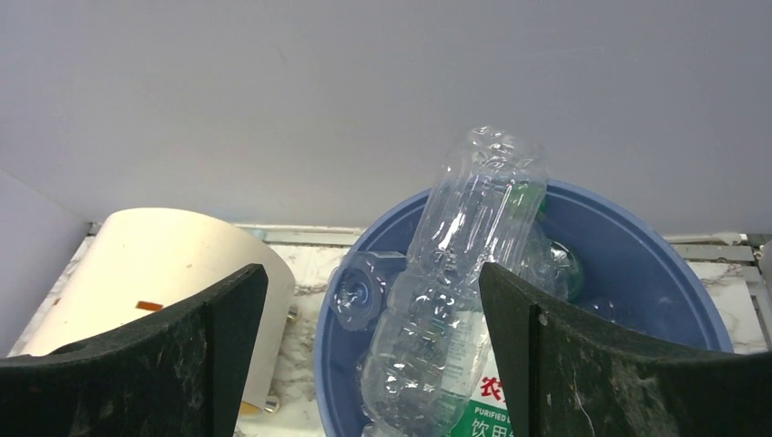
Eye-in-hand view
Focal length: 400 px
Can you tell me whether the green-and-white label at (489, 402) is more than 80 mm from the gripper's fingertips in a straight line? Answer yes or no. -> yes
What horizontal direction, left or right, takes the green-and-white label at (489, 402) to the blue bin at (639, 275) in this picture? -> right
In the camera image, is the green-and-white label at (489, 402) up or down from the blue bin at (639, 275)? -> down
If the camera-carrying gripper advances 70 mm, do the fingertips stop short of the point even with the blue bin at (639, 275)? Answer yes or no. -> no
